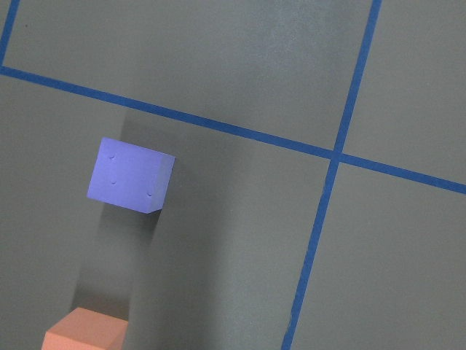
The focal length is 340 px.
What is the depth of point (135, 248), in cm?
38.2
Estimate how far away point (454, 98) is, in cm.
37.5
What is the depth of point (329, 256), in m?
0.377
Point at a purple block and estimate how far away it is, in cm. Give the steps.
Pixel: (132, 174)
Edges: (123, 206), (139, 146)
Apparent size = sqrt((139 - 123)^2 + (206 - 146)^2) = 62 px
Real size: about 5.9 cm
Depth = focal length * real size / apparent size = 340 * 5.9 / 62 = 32.4 cm
